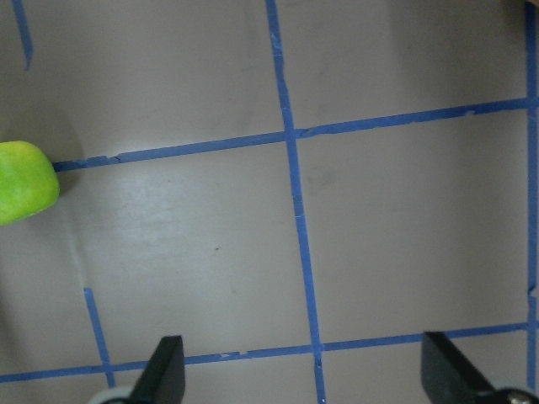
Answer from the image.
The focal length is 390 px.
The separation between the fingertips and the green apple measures 311 millimeters.
